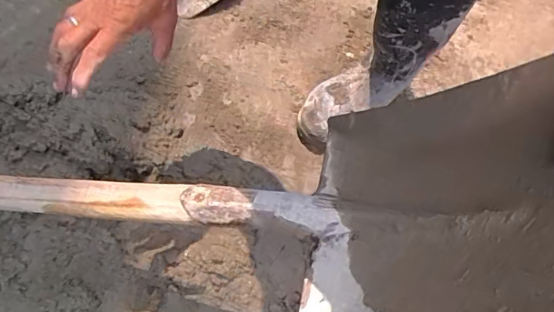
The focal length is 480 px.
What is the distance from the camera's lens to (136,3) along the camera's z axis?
46.1cm

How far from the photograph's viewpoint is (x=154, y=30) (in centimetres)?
49.4

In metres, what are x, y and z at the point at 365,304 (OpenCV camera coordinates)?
(0.074, 0.124, 0.406)

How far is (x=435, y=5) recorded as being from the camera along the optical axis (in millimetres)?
604

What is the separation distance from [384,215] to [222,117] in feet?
1.43

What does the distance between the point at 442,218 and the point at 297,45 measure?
0.55m

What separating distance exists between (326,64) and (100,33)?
49.3 centimetres

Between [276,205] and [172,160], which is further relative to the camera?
[172,160]

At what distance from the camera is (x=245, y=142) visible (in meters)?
0.79

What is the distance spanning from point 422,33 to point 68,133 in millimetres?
522

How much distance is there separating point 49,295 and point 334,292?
47.7 cm

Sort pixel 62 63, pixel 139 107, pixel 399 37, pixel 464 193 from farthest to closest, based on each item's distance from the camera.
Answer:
pixel 139 107, pixel 399 37, pixel 62 63, pixel 464 193

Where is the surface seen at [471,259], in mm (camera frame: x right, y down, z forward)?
(155, 82, 386)

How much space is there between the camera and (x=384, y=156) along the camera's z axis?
46.6cm

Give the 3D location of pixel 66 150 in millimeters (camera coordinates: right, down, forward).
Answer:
(-319, -8, 719)

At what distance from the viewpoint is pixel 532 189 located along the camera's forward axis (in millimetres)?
385

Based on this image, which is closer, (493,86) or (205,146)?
(493,86)

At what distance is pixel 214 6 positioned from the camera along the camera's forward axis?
891mm

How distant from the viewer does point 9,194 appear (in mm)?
563

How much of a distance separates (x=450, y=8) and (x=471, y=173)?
11.18 inches

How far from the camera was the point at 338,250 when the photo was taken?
1.437 ft

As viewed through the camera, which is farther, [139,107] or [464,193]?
[139,107]

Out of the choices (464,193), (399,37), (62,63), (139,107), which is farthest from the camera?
(139,107)
